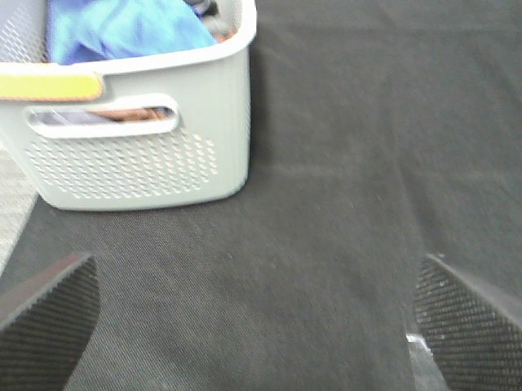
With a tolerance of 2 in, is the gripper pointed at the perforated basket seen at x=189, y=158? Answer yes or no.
No.
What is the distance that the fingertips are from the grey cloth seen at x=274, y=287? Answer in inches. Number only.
11
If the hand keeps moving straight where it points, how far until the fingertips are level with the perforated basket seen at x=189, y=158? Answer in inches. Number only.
11
